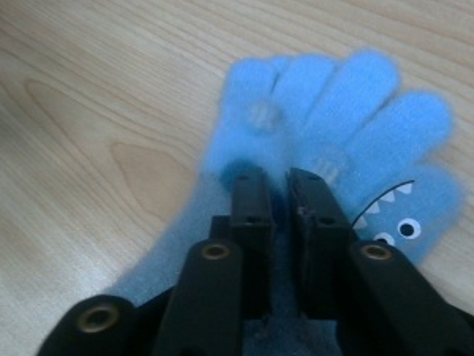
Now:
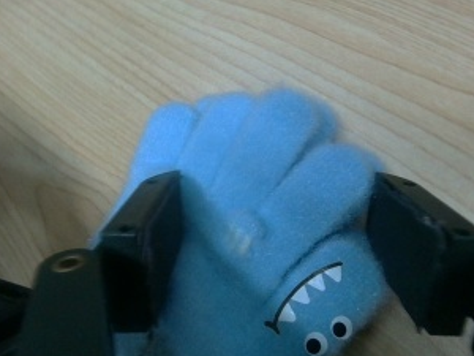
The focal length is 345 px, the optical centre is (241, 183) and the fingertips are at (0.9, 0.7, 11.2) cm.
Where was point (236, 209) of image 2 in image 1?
[326, 145]
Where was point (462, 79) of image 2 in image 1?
out of view
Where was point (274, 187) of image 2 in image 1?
[359, 128]
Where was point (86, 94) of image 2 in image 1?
[146, 62]
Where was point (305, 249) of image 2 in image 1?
[385, 180]
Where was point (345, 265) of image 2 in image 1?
[417, 182]
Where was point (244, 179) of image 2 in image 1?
[334, 120]
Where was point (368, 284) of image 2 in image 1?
[441, 193]
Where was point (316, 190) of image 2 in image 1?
[398, 132]
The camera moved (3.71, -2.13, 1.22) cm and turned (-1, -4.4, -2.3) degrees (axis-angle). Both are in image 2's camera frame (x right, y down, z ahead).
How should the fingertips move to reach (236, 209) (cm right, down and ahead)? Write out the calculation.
In image 1: (326, 145)
Lens distortion: small
Without the rotation = (326, 145) rotated by (1, 4.4, 2.3) degrees = (357, 142)
Parallax in x = 357 - 236 = 121 px
Pixels from centre = 357 - 241 = 116 px
Depth = (focal length * move right - pixels from centre * move ahead) / parallax = (345 * 3.71 - 116 * 1.22) / 121 = (1279.95 - 141.52) / 121 = 1138.43 / 121 = 9.4 cm
Right of the camera = (x - centre x) * depth / focal length = (236 - 241) * 9.4 / 345 = -0.1 cm
Down from the camera = (y - centre y) * depth / focal length = (209 - 183) * 9.4 / 345 = 0.7 cm
From the fingertips = (right, down, depth) - fingertips = (-0.1, 0.7, 9.4) - (0.9, 0.7, 11.2) = (-1.0, 0.0, -1.8) cm
Is that point where the fingertips would close? yes
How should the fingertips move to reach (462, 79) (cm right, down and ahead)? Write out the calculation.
In image 1: out of view, so can't triangulate
Depth ≈ 12.2 cm
Right of the camera = (x - centre x) * depth / focal length = (462 - 241) * 12.2 / 345 = 7.8 cm
Down from the camera = (y - centre y) * depth / focal length = (79 - 183) * 12.2 / 345 = -3.7 cm
From the fingertips = (right, down, depth) - fingertips = (7.8, -3.7, 12.2) - (0.9, 0.7, 11.2) = (6.9, -4.4, 1.0) cm
Is that point where the fingertips would close? no
